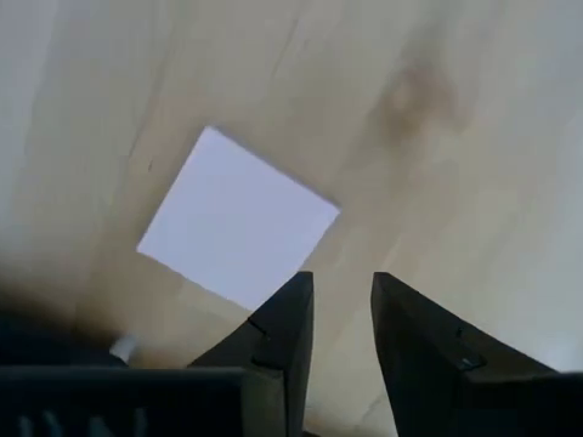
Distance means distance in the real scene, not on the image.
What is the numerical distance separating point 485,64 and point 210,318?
19.3cm

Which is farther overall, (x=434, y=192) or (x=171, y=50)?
(x=434, y=192)

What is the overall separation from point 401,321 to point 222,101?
140 millimetres

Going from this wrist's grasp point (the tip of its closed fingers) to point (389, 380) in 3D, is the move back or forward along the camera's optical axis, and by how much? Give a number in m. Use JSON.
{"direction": "back", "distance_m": 0.022}

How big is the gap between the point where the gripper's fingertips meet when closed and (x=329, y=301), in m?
0.116

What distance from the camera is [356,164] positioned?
0.635 feet

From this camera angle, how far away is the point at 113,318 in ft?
0.744

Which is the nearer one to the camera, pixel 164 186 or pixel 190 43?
pixel 190 43

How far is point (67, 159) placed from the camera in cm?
19.4

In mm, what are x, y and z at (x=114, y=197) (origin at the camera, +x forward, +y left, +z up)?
(201, 88, 11)

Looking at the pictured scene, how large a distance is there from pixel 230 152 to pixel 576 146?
0.171m

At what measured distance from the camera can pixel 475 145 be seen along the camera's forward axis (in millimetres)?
190

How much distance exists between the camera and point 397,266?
0.701 ft

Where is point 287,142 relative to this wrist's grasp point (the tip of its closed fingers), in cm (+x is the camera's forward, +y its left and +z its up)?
(8.1, 1.6, 5.7)

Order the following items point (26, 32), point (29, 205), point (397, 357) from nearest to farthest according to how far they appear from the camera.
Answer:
point (397, 357) → point (26, 32) → point (29, 205)

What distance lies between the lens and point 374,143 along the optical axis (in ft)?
0.623

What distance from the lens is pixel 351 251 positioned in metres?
0.211

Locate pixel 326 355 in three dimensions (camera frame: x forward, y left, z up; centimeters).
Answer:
(23.5, -2.1, -8.2)

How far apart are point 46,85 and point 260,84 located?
97mm

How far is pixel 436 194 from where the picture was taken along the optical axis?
0.199m

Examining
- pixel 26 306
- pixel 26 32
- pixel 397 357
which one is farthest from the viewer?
pixel 26 306

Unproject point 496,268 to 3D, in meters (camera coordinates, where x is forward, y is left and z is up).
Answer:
(0.214, -0.114, -0.028)

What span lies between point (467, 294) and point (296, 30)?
0.545ft

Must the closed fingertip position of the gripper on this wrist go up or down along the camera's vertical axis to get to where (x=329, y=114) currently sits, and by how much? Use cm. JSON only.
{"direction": "up", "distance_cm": 6.9}

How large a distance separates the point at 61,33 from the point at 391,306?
181 millimetres

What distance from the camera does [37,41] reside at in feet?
0.575

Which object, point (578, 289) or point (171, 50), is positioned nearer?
point (171, 50)
